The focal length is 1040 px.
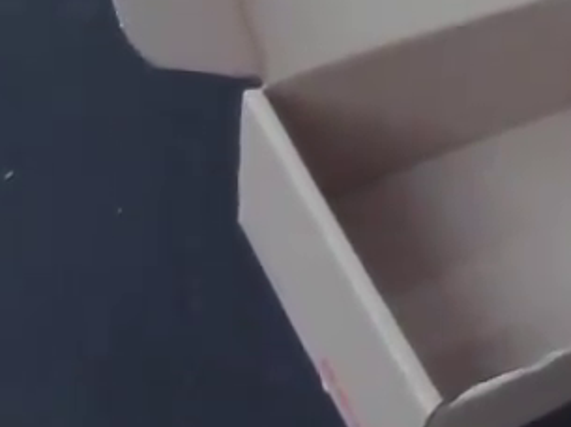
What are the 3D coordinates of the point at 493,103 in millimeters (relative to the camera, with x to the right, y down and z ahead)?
(85, -45, 420)

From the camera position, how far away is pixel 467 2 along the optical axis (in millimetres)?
352

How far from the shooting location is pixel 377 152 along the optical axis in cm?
40.7

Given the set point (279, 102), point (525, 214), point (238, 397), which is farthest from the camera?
point (525, 214)

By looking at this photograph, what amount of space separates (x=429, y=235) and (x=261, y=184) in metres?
0.091

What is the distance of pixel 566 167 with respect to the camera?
1.445 feet

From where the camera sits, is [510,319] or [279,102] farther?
[510,319]

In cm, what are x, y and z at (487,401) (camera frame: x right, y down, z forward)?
(6.1, 5.8, 30.9)

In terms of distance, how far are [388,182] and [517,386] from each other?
0.141 metres

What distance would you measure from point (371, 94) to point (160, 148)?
10.9cm

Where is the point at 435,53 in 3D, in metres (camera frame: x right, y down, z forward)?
(0.053, -0.057, 0.361)

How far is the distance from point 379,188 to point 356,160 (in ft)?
0.088

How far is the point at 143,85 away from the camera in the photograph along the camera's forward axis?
451mm

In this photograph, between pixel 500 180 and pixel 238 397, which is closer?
pixel 238 397

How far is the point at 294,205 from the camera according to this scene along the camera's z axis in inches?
13.09

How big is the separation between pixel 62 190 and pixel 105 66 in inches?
2.62

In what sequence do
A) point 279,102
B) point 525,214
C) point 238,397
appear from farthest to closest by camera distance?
point 525,214, point 238,397, point 279,102

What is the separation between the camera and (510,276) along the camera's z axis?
411mm

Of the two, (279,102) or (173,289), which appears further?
(173,289)

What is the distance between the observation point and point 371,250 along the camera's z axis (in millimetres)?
414

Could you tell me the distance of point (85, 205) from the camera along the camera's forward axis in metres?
0.418

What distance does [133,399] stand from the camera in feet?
1.235

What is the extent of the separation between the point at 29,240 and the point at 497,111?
0.659ft
